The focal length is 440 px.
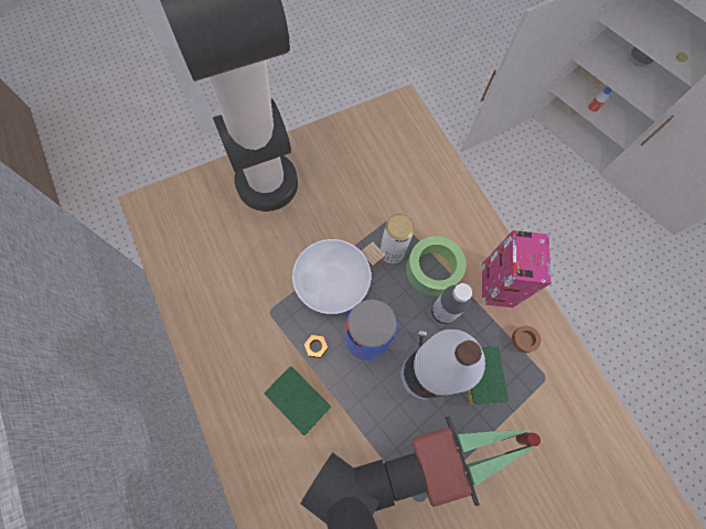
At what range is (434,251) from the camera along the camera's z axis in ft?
2.992

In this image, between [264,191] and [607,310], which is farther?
[607,310]

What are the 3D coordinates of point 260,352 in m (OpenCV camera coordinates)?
(-0.177, 0.169, 0.840)

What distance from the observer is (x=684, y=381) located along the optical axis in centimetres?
177.9

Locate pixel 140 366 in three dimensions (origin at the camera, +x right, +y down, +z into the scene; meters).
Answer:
(-0.459, 0.220, 0.942)

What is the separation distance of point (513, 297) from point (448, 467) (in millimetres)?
342

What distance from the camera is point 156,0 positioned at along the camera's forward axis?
145.5cm

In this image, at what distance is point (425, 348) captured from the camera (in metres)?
0.618

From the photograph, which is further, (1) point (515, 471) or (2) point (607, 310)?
(2) point (607, 310)

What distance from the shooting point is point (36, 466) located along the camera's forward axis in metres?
0.508

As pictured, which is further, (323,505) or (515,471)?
(515,471)

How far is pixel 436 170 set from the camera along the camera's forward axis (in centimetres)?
98.7

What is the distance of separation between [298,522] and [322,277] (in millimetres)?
442

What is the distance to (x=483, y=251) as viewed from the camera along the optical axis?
92.4cm

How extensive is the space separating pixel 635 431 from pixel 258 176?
2.825ft

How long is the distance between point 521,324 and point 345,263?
0.373 metres

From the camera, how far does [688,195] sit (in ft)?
5.955
